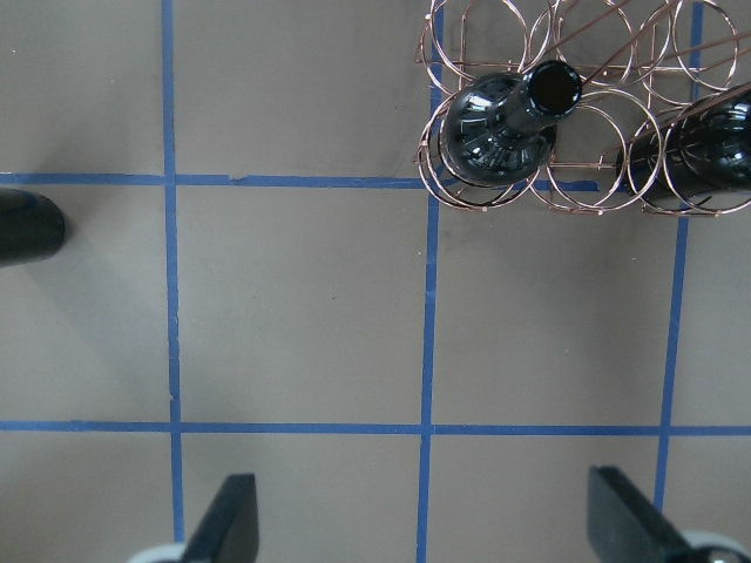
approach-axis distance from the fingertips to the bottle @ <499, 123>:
17.1 centimetres.
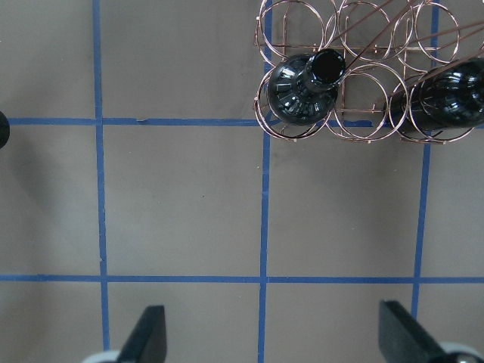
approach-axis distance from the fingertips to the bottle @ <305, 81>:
12.8 centimetres.
